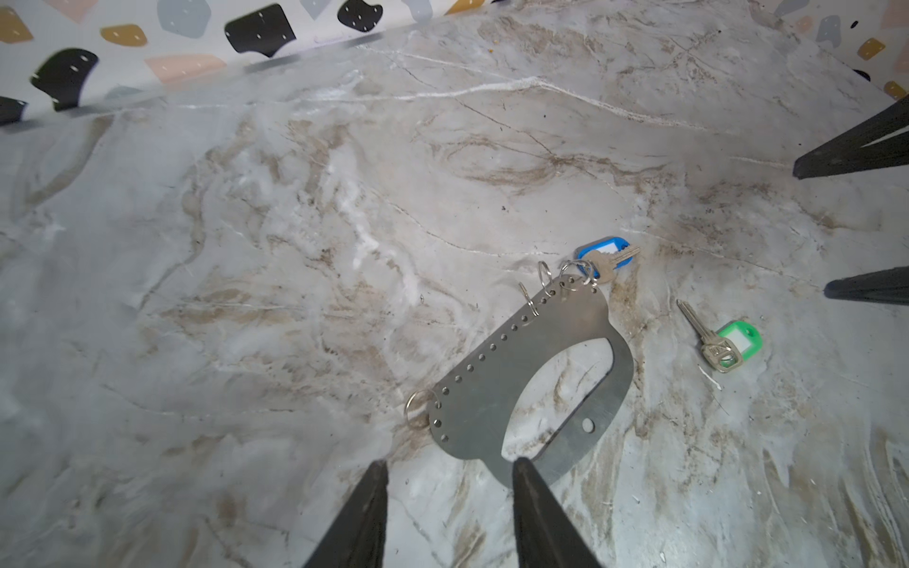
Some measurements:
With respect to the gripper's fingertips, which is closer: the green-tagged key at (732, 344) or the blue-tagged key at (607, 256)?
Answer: blue-tagged key
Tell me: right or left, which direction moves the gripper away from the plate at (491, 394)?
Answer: left
